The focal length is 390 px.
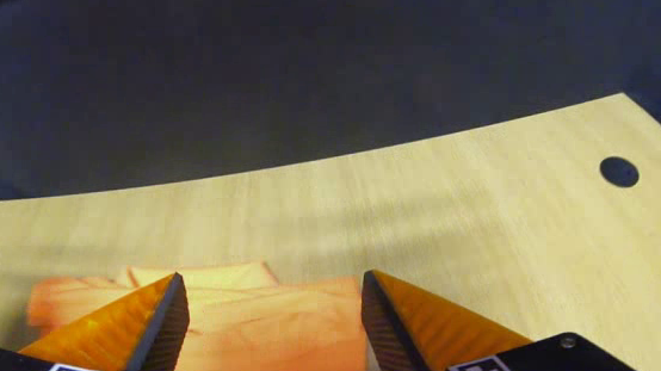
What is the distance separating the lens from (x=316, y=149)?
17.11 inches

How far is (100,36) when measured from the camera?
27.3cm

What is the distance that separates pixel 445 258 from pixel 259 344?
177mm

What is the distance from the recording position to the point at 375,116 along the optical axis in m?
0.401

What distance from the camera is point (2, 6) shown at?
0.218 metres

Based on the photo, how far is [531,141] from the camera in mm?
418

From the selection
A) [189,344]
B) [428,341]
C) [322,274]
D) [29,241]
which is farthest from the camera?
[29,241]

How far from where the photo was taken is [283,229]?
0.383 meters

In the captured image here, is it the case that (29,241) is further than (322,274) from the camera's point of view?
Yes

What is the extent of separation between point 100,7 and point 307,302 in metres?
0.339

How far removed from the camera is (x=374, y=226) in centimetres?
37.2

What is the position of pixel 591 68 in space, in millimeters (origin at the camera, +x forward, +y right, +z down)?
(371, 327, -138)

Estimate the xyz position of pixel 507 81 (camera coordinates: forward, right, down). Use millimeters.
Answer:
(380, 200, -119)

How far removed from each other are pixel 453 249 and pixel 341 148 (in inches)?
7.26

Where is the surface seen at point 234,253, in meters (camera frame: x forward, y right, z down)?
(0.367, -0.092, 0.078)

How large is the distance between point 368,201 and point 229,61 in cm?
20.8

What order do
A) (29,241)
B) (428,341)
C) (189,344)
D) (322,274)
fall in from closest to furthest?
1. (428,341)
2. (189,344)
3. (322,274)
4. (29,241)

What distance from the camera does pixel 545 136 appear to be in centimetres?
41.9

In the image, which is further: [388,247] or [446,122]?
[446,122]

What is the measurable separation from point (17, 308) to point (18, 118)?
259 mm

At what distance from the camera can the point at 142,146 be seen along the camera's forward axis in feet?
1.305

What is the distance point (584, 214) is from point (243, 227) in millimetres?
351

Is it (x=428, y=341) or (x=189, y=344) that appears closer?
(x=428, y=341)
